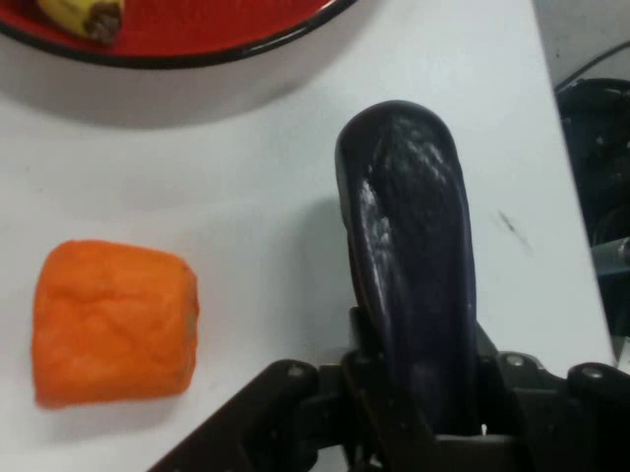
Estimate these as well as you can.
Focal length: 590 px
Camera distance of the point at x=189, y=400?
Options: 1018 millimeters | 234 millimeters | 382 millimeters | 624 millimeters
234 millimeters
